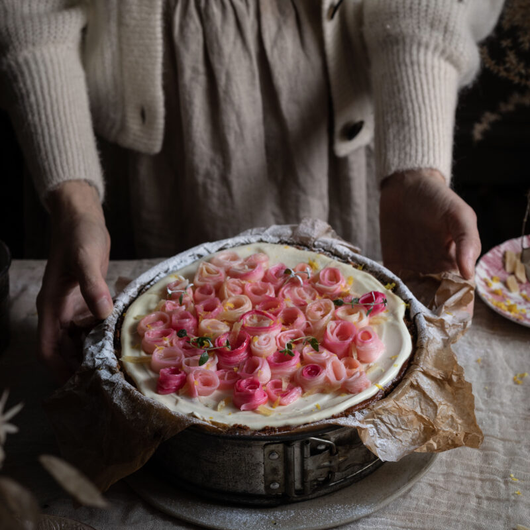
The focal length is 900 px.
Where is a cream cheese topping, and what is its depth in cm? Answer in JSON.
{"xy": [304, 404], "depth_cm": 64.1}
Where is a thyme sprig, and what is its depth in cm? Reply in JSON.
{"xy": [203, 344], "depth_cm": 67.1}
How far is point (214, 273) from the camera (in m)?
0.760
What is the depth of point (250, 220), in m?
0.964
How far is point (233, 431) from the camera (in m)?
0.613
